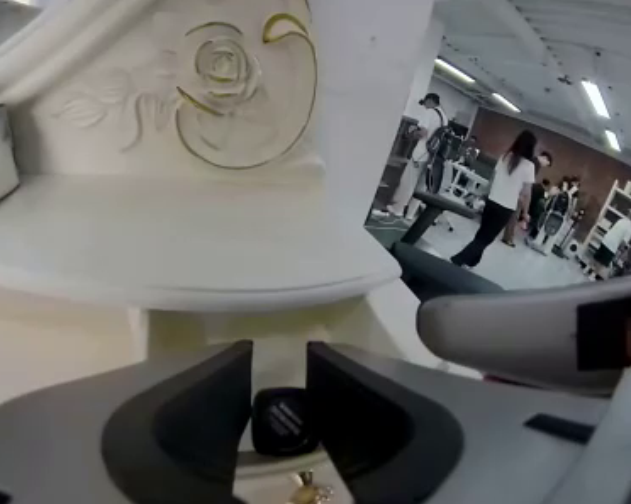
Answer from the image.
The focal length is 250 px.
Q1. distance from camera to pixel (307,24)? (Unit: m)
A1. 0.156

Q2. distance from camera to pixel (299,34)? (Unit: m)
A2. 0.158

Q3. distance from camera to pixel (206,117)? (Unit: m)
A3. 0.171

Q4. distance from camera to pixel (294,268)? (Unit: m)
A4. 0.148

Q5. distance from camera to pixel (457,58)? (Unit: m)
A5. 3.518

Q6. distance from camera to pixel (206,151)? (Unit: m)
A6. 0.189

